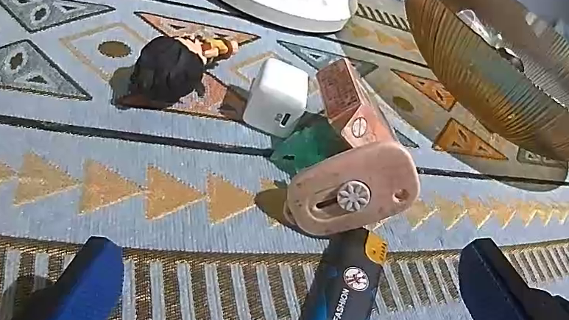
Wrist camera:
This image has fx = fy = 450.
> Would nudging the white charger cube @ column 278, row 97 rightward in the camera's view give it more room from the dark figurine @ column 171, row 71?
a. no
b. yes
b
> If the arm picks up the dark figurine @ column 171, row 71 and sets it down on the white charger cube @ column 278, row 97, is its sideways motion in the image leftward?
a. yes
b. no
b
